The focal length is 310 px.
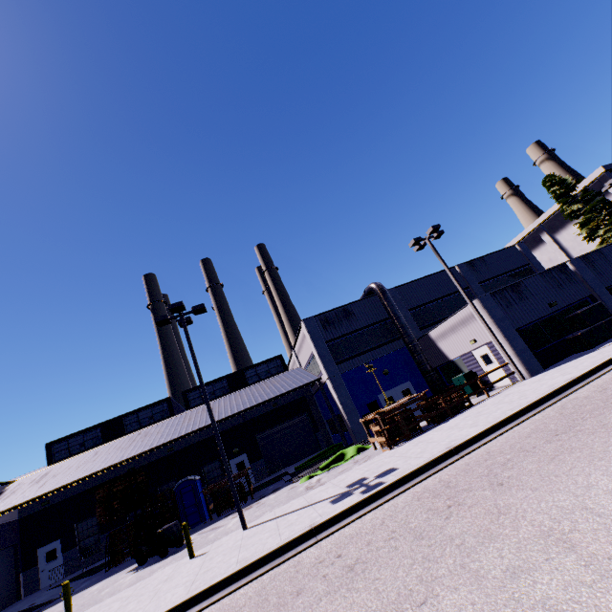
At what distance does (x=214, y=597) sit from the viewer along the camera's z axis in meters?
7.45

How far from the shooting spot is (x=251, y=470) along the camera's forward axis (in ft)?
86.1

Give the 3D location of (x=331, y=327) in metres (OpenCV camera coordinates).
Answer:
(2.06, 1.75, 24.84)

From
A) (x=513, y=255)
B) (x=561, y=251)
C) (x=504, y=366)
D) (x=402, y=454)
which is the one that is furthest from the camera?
(x=561, y=251)

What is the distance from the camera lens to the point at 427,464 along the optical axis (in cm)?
959

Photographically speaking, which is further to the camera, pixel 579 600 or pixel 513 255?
pixel 513 255

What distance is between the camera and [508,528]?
4.95 metres

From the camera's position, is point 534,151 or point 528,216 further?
point 528,216

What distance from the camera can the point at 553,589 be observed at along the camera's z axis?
11.4 ft

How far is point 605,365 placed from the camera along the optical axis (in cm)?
1198

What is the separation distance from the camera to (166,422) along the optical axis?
2619 cm

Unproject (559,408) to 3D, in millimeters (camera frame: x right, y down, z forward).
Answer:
(8128, 3291, 9797)

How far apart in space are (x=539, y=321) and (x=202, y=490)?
2464cm

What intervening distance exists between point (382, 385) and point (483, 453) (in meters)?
14.5

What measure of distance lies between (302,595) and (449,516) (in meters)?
3.25

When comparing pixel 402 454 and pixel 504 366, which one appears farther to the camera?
pixel 504 366

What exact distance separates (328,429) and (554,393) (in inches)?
819

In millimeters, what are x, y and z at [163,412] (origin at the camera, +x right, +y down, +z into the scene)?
(-13944, 10469, 30047)

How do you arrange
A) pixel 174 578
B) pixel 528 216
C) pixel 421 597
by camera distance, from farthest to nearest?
pixel 528 216, pixel 174 578, pixel 421 597

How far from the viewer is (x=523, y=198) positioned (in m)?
55.7

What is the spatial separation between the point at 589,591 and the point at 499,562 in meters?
1.21

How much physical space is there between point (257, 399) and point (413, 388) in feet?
39.8

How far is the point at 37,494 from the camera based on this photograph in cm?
1902
